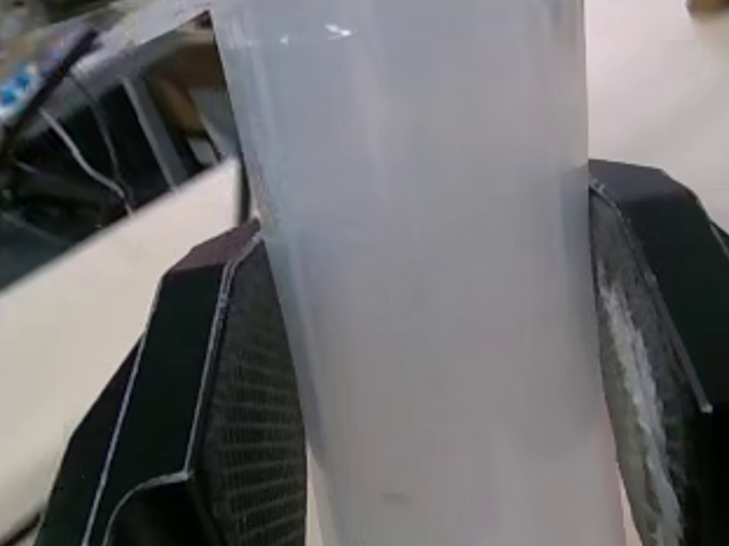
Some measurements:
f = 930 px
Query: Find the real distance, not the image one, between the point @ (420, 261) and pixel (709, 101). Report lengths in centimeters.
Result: 47.4 cm
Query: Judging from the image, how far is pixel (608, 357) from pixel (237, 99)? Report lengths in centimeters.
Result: 4.4 cm
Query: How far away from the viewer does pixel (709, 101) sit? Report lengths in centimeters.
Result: 51.2 cm
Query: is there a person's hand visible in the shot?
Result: no, none in view
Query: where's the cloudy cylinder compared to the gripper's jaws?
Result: it's between the two black jaws.
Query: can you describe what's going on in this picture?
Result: a black gripper with two ridged pads is holding a frosted, whitish translucent cylinder between its jaws. behind it there's a pale flat surface, and the upper left is a blurry jumble of dark things and cables.
